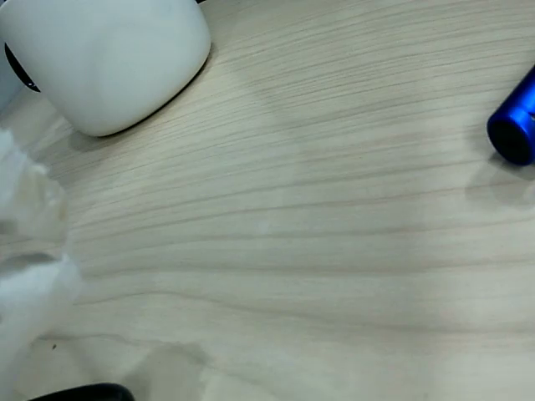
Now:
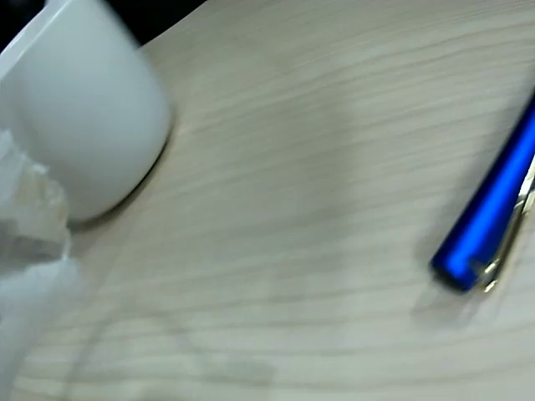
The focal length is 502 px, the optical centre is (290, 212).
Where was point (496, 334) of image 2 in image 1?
out of view
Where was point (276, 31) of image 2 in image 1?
out of view
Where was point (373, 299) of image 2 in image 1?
[422, 178]
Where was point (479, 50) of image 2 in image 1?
out of view
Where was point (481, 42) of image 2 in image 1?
out of view
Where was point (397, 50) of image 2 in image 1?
out of view
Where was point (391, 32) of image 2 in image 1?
out of view
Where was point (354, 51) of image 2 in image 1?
out of view
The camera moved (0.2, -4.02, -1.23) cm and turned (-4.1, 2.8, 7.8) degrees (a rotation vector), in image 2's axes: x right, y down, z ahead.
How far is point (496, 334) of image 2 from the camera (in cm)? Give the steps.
Match in image 1: out of view, so can't triangulate
Depth by eye ~ 9.8 cm
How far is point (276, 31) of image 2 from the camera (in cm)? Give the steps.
Match in image 1: out of view, so can't triangulate
Depth by eye ~ 20.3 cm
